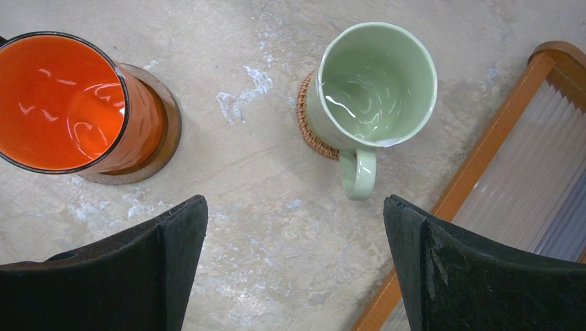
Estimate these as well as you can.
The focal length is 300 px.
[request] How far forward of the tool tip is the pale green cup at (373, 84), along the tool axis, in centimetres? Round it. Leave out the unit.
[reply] 16
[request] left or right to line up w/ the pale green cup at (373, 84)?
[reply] right
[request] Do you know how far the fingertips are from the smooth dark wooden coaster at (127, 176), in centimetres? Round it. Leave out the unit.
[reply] 19
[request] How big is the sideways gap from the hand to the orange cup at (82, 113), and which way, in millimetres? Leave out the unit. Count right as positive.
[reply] -183
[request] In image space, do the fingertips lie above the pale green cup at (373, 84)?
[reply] no
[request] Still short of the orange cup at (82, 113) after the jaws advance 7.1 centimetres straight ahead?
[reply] yes
